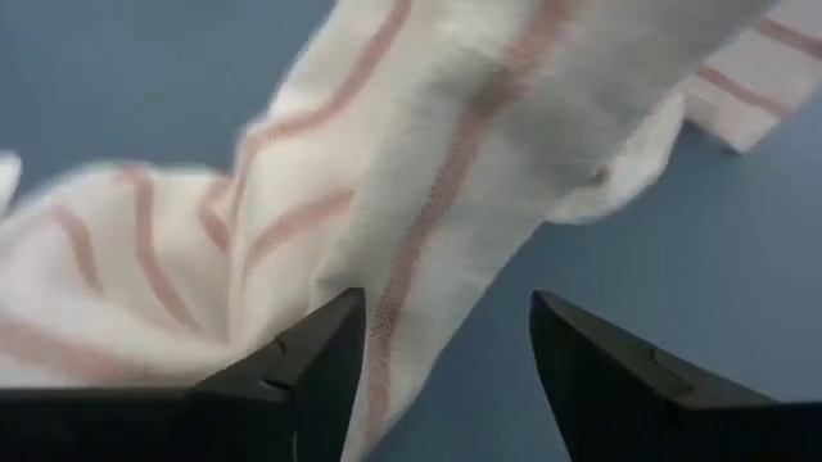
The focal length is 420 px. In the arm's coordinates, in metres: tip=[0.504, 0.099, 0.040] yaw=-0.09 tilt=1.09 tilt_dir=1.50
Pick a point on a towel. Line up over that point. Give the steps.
Towel: at (424, 193)
Where the gripper would land: (447, 378)
Gap right in the picture ≈ -0.007 m
Gap up in the picture ≈ 0.018 m
Picture right, in the arm's axes = (cos(yaw), sin(yaw)) = (cos(-0.09), sin(-0.09)) = (0.996, -0.090)
Picture up, in the arm's axes = (-sin(yaw), cos(yaw)) = (0.090, 0.996)
Move = gap right · picture right + gap up · picture up = -0.007 · (0.996, -0.090) + 0.018 · (0.090, 0.996) = (-0.005, 0.019) m
Target = tip + move = (0.504, 0.099) + (-0.005, 0.019) = (0.499, 0.118) m
Distance to move = √((-0.005)² + 0.019²) = 0.01965 m
Lined up already (within 0.02 m)? 0.01965 < 0.02, so yes
